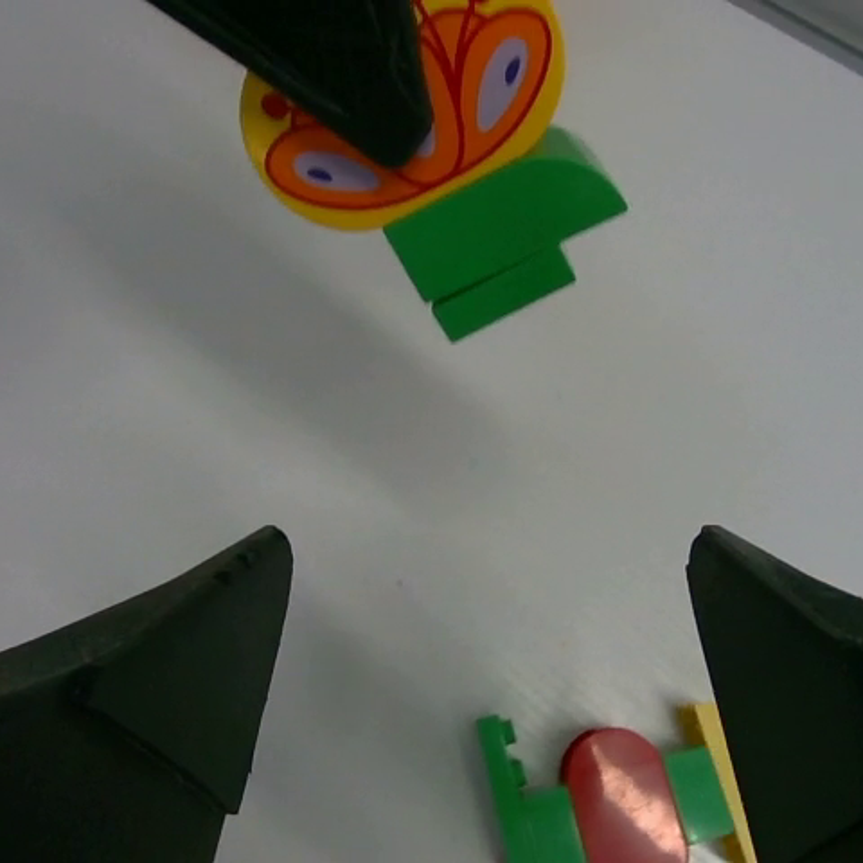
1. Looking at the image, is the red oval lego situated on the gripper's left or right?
Relative to the gripper, the red oval lego is on the right.
